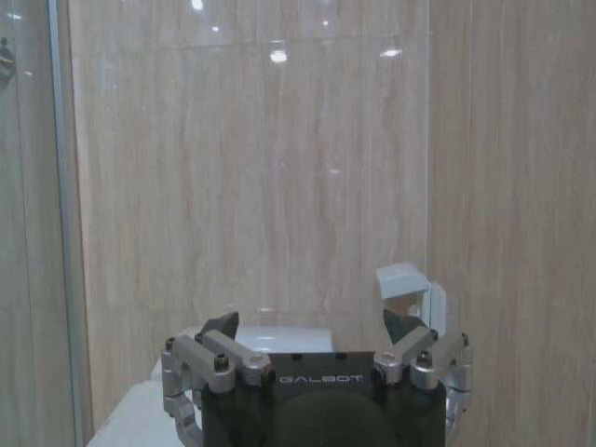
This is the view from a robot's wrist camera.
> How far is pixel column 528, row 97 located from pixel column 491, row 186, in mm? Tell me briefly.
The 3D distance between pixel column 528, row 97 and pixel column 491, row 186 comes to 125 mm.
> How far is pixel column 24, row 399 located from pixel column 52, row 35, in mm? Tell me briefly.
The 3D distance between pixel column 24, row 399 and pixel column 52, row 35 comes to 799 mm.
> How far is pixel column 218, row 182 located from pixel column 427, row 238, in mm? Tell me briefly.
The 3D distance between pixel column 218, row 182 and pixel column 427, row 238 comes to 612 mm.
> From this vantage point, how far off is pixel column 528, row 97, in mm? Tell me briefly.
The distance between the lens and pixel column 528, row 97 is 418 mm.
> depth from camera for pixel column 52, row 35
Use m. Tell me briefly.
In camera coordinates, pixel column 52, row 35 has a depth of 0.89 m.
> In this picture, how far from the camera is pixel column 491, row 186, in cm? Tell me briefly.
Along the camera's viewing axis, pixel column 491, row 186 is 51 cm out.
